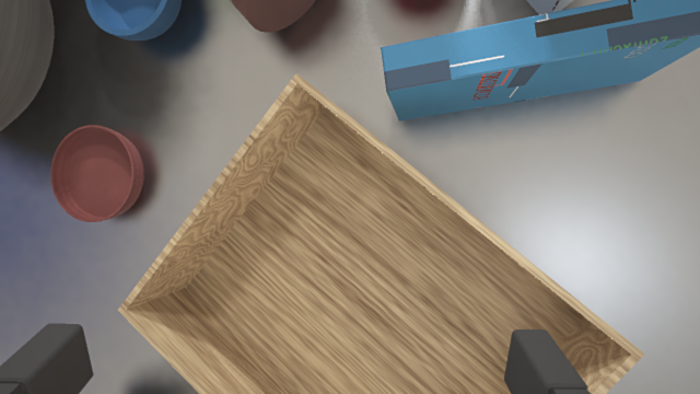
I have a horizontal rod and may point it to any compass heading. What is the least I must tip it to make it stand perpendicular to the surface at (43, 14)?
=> About 30 degrees
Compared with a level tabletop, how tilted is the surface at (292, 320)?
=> About 0 degrees
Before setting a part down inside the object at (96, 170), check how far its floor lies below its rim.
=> About 0.011 meters
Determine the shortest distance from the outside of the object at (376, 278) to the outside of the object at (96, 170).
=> About 0.064 meters
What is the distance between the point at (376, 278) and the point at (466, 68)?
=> About 0.136 meters
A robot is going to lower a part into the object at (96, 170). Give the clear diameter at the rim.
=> About 0.065 meters
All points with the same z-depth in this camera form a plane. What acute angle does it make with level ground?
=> About 12 degrees
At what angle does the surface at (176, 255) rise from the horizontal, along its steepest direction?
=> About 90 degrees
